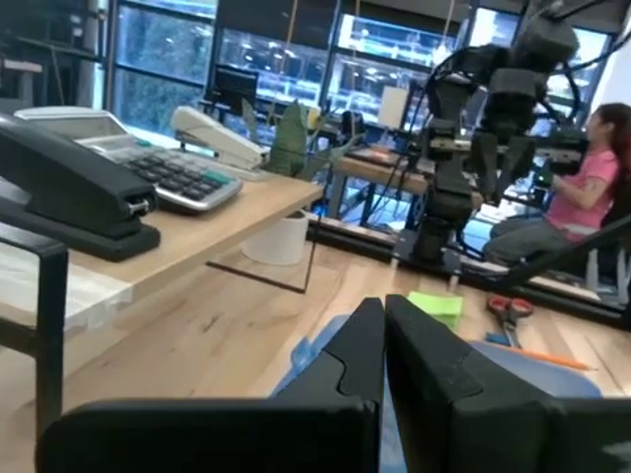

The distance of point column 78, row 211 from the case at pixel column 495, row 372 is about 0.22 meters.
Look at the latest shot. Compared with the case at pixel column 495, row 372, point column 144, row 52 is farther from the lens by 3.97 meters.
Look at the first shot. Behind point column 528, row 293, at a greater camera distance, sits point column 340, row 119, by 3.15 meters.
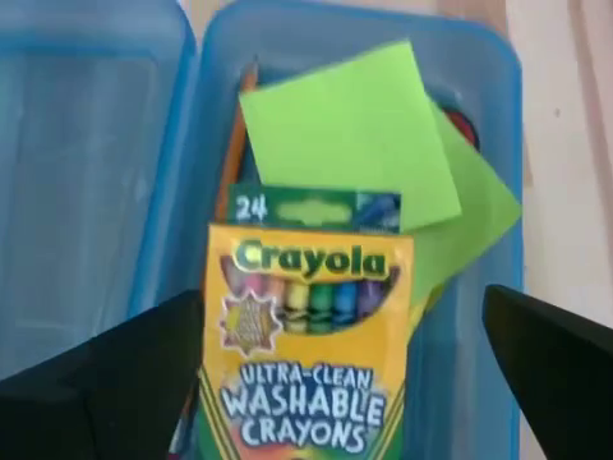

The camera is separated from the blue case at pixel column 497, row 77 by 0.18 meters.
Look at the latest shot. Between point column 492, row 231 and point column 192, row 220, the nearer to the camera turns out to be point column 492, row 231.
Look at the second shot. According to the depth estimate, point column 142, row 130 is 0.19 meters from the camera.
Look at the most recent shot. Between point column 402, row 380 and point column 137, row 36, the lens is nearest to point column 402, row 380.
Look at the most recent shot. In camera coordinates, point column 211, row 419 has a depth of 0.13 meters.
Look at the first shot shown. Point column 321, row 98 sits 3.85 meters from the camera.
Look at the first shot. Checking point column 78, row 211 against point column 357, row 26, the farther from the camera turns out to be point column 357, row 26.
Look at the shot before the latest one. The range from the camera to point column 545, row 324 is 0.63 meters.
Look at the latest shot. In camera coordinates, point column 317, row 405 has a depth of 0.13 meters.
